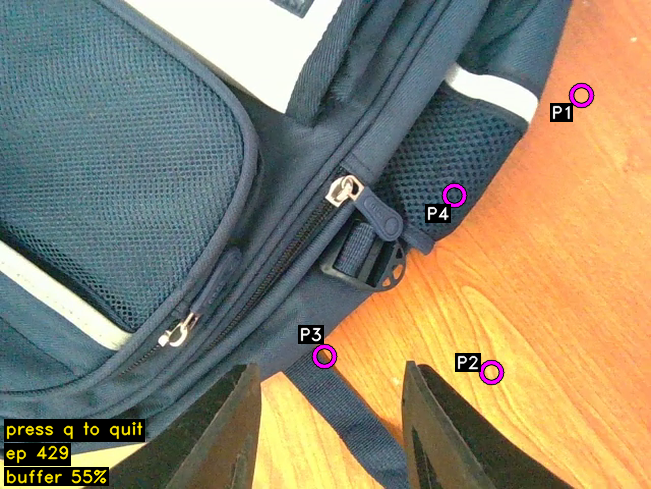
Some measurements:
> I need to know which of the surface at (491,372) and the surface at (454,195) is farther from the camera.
The surface at (491,372) is the more distant one.
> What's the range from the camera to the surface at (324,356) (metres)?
Looks like 0.24 m.
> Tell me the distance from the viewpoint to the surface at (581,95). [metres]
I'd say 0.24 m.
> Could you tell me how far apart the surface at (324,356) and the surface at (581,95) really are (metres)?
I get 0.22 m.
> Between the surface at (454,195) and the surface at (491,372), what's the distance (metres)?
I'd say 0.11 m.
